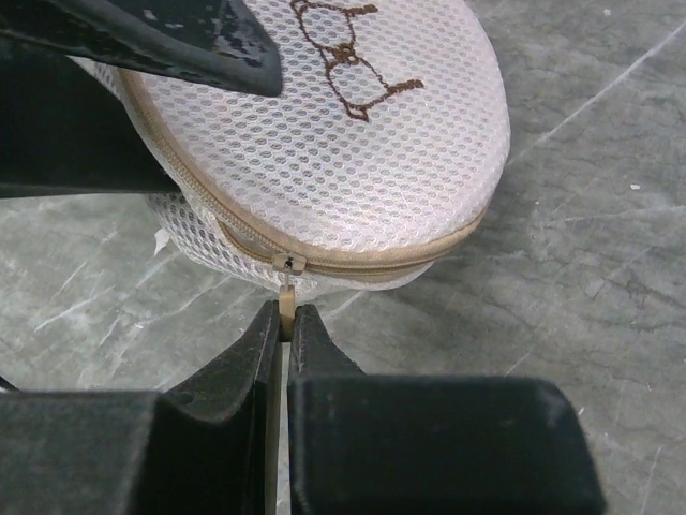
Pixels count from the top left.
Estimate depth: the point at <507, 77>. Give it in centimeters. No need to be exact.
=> 27
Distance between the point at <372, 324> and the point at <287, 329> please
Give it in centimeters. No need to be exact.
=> 12
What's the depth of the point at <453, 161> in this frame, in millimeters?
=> 168
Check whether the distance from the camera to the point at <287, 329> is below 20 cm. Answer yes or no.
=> Yes.
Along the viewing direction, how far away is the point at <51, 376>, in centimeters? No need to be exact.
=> 24
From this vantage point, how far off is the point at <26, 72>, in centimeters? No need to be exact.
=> 13
